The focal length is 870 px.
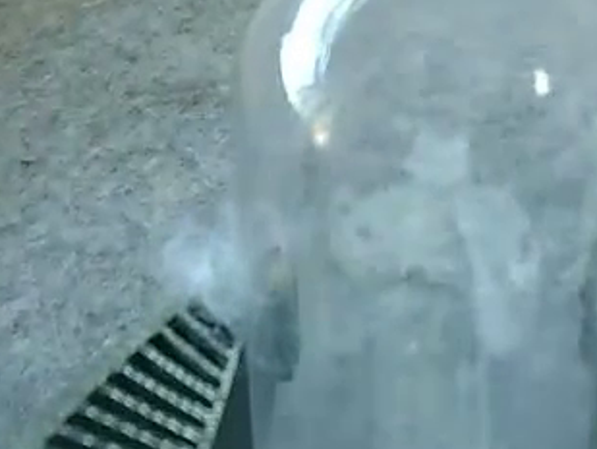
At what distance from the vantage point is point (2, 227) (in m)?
0.295

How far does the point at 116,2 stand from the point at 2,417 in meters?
0.195

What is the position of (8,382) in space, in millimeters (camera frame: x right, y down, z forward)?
(-81, 43, 253)

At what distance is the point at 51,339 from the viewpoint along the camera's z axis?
261 mm

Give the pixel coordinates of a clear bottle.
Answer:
[437,233]

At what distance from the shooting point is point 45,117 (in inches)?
12.99

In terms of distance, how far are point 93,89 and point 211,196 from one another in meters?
0.083

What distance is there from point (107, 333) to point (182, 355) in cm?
15.5

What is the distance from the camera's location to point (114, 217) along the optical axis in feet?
0.947

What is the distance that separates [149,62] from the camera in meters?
0.341

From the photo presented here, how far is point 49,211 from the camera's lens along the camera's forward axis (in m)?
0.296

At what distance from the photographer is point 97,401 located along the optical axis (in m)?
0.100

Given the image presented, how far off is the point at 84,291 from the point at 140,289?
0.058 feet

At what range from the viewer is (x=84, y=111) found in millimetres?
328

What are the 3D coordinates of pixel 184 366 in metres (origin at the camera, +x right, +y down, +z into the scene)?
(-0.014, 0.017, 0.107)
